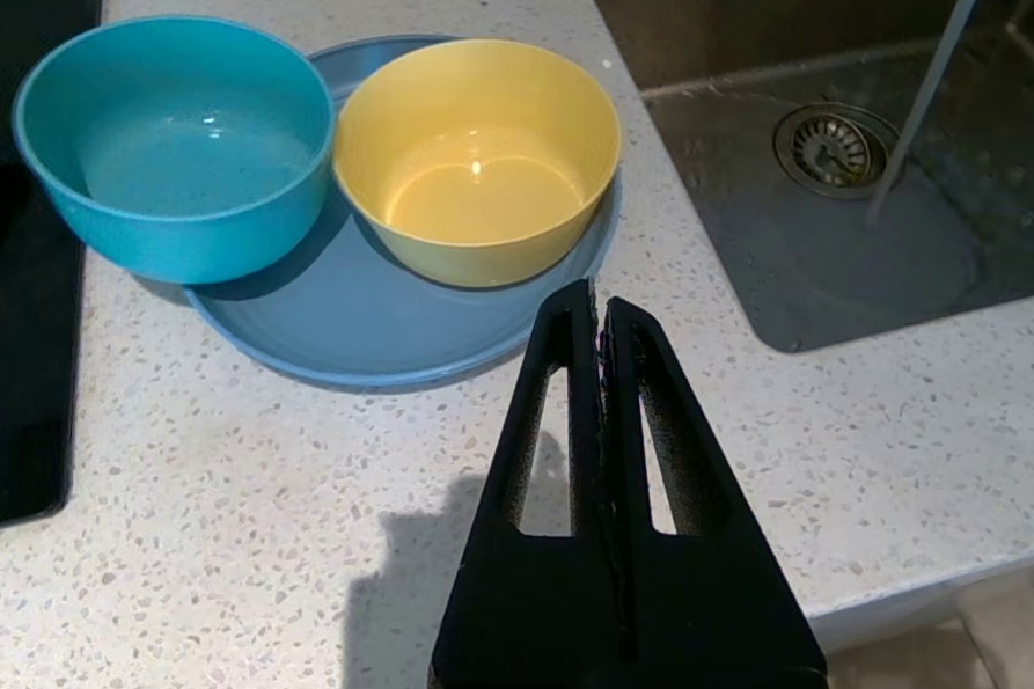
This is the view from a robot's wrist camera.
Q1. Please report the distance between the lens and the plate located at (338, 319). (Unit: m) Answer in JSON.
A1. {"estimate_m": 0.322}

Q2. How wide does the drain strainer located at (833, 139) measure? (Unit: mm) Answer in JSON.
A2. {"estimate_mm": 96}

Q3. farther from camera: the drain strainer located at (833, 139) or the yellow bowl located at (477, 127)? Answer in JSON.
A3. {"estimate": "drain strainer"}

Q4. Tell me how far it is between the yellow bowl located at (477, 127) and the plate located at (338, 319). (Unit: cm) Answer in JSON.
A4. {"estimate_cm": 11.7}

